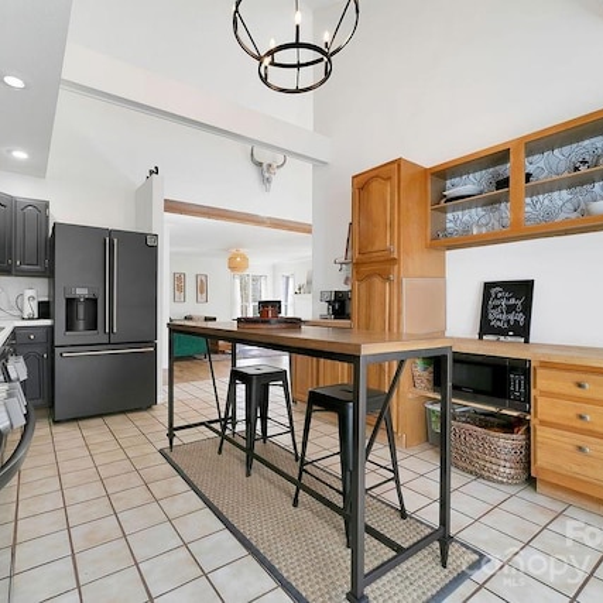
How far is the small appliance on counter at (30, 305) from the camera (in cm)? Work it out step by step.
Opposite edges: (29, 289), (29, 319)
True span ≈ 30.7 cm
Apparent span = 319 − 289 = 30 px
Focal length ≈ 380 px
Depth = focal length × true span / apparent span = 380 × 30.7 / 30 = 388.9 cm
